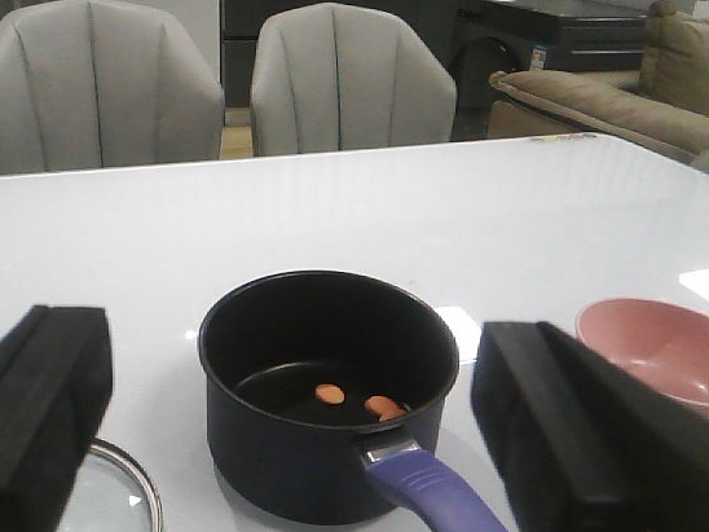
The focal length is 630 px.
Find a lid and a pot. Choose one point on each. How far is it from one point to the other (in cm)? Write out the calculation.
Lid: pixel (111, 510), depth ≈ 39.3 cm
Pot: pixel (316, 462), depth ≈ 35.8 cm
Difference across the image ≈ 13.1 cm
Depth difference = 39.3 - 35.8 = 3.5 cm
Total distance = √(difference across the image² + depth difference²) = √(13.1² + 3.5²) = 13.6 cm
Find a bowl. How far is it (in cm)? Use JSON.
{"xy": [655, 339], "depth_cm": 53.1}
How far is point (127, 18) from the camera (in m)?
1.278
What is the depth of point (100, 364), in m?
0.100
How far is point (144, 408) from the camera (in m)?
0.471
